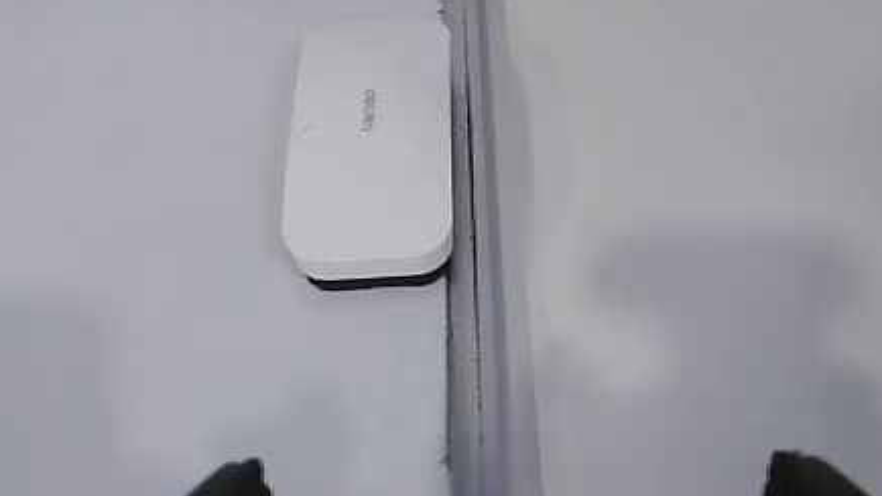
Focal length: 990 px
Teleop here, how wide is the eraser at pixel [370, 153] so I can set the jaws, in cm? about 6.2 cm
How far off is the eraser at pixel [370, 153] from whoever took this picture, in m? about 0.377 m
